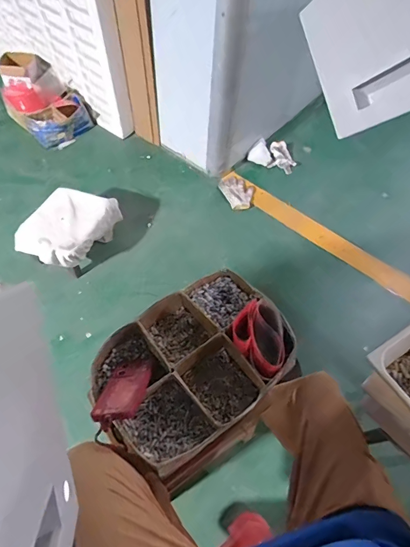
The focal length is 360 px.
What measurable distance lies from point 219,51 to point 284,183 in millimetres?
672

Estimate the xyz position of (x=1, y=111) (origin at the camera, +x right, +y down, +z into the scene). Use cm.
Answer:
(-107.5, -85.6, 192.7)

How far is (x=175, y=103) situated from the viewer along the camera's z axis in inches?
62.65

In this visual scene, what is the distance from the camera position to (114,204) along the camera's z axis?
1390mm

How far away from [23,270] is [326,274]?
46.08 inches

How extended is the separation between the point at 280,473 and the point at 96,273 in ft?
3.014

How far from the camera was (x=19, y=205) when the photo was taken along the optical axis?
1501mm

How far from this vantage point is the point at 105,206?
4.383 feet

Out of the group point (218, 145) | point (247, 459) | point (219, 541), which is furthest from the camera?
point (218, 145)

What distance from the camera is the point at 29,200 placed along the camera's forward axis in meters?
1.528

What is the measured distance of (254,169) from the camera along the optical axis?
1721mm

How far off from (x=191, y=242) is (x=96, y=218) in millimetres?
393

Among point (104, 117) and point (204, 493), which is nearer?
point (204, 493)

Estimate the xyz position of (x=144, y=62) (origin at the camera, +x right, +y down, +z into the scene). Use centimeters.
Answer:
(-25.0, -87.0, 150.8)

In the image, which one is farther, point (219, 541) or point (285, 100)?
point (285, 100)

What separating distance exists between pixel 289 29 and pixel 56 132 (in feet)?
3.590

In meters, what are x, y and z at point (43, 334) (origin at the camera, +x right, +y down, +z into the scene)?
(-0.538, 0.202, 1.218)

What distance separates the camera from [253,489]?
1.010m

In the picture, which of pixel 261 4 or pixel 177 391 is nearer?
pixel 177 391

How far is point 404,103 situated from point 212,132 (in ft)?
2.855

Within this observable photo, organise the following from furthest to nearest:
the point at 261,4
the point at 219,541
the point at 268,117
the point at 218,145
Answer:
the point at 268,117, the point at 218,145, the point at 261,4, the point at 219,541

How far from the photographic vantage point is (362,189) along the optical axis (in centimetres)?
168.9

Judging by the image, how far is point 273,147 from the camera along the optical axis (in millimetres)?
1807
